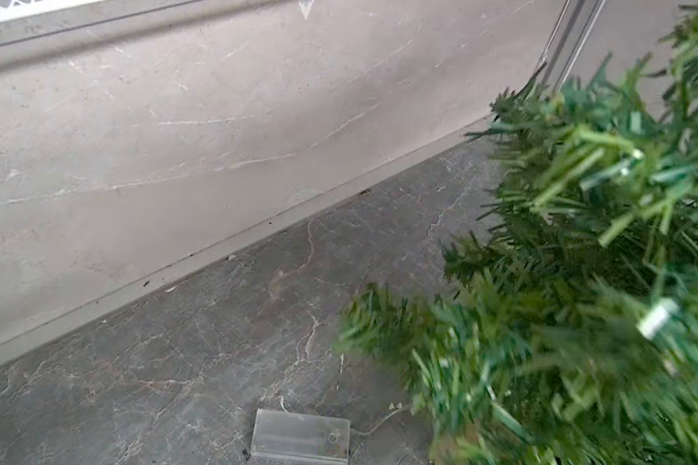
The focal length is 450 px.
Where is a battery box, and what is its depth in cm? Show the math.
Pixel: (299, 445)
Endpoints: (252, 432), (350, 444)
Size in pixels = √((350 - 252)² + (444 - 432)²) = 99 px
Real size ≈ 8.2 cm
Distance = focal length · real size / size in pixels = 450 · 8.2 / 99 = 37.3 cm
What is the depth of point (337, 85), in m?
0.457
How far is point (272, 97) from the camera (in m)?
0.421
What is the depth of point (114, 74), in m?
0.326
